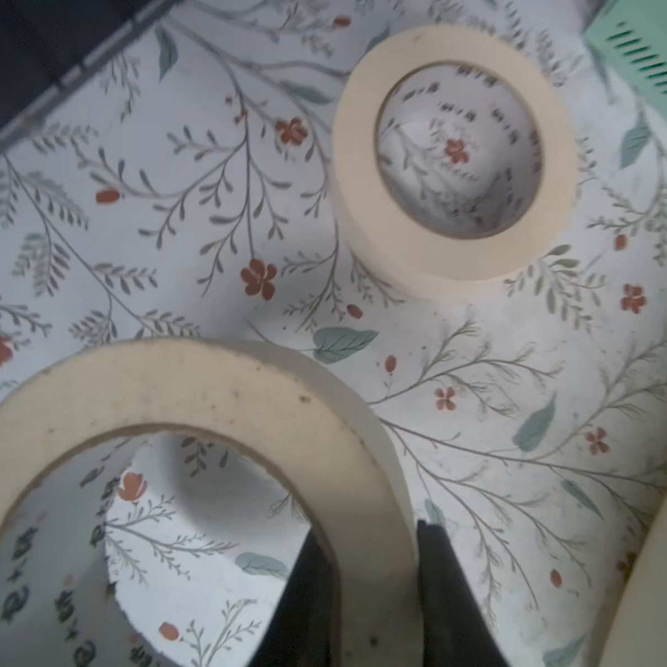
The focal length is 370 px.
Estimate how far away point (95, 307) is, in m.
0.17
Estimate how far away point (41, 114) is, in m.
0.18
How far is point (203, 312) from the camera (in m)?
0.18
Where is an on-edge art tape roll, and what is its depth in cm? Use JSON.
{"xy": [447, 218], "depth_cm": 20.4}
